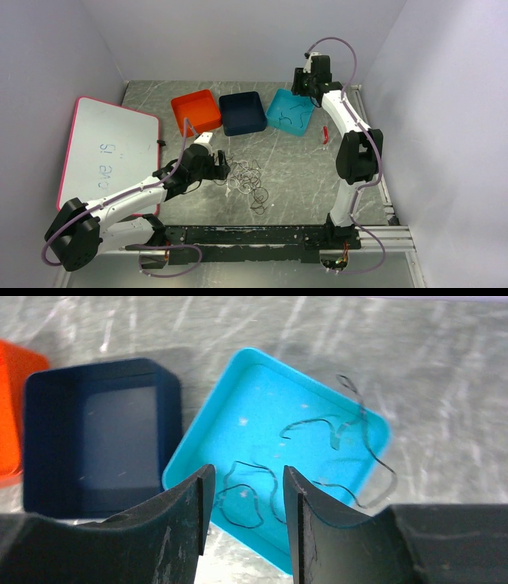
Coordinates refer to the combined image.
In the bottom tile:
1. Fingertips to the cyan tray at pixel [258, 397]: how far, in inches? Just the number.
7.5
